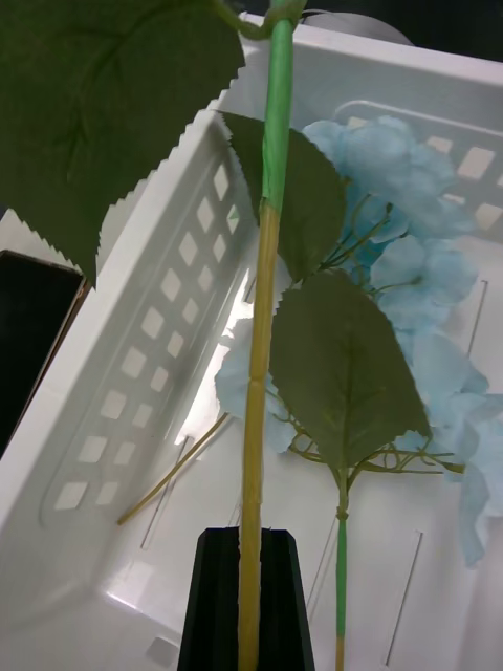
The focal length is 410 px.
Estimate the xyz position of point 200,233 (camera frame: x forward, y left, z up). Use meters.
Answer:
(0.259, 0.031, 0.065)

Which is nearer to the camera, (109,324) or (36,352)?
(109,324)

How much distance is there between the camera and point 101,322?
7.77 inches

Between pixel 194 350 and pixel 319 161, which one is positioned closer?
pixel 319 161

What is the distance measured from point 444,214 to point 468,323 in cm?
9.0

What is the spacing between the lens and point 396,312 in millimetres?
262

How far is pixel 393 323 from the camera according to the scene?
0.861 feet

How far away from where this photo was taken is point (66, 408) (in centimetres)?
19.0

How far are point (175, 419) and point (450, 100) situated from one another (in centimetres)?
25.7

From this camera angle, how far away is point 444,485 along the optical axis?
256 mm

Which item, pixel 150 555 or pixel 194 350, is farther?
pixel 194 350

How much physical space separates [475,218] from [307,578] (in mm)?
265

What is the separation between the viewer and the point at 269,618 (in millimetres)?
83

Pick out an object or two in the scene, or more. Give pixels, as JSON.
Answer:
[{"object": "leafy stem", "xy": [260, 314]}]

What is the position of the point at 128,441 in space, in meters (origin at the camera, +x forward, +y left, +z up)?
(0.254, 0.075, -0.066)

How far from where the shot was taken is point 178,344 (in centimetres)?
27.9

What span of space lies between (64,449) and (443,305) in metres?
0.234

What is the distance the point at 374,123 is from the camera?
218mm
